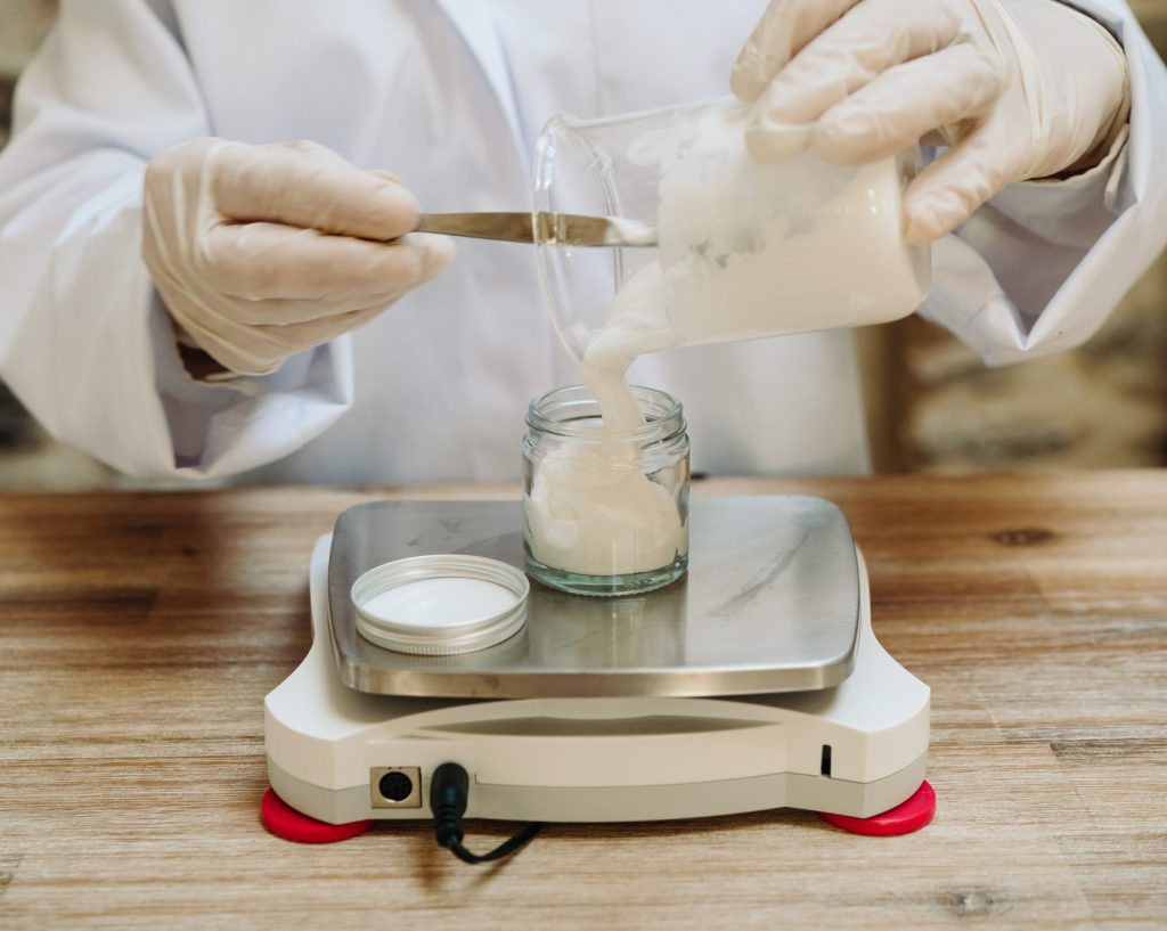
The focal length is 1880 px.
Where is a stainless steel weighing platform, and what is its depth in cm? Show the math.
Location: (622, 642)
Endpoints: (333, 609), (856, 604)
Size in the image = √((856 - 333)² + (609 - 604)²) = 523 px
Real size ≈ 17.0 cm
Depth = focal length · real size / size in the image = 1880 · 17.0 / 523 = 61.1 cm
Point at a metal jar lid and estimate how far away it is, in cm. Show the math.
Location: (439, 603)
Endpoints: (352, 605), (525, 601)
Size in the image = √((525 - 352)² + (605 - 601)²) = 173 px
Real size ≈ 5.6 cm
Depth = focal length · real size / size in the image = 1880 · 5.6 / 173 = 60.9 cm
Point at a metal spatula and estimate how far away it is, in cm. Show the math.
Location: (546, 229)
Endpoints: (418, 222), (657, 234)
Size in the image = √((657 - 418)² + (234 - 222)²) = 239 px
Real size ≈ 7.5 cm
Depth = focal length · real size / size in the image = 1880 · 7.5 / 239 = 59.0 cm
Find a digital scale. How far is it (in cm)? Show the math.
Location: (611, 684)
Endpoints: (270, 693), (923, 684)
Size in the image = √((923 - 270)² + (693 - 684)²) = 653 px
Real size ≈ 20.2 cm
Depth = focal length · real size / size in the image = 1880 · 20.2 / 653 = 58.2 cm
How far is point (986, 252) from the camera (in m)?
0.788
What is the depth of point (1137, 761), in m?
0.610
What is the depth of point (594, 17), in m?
0.801
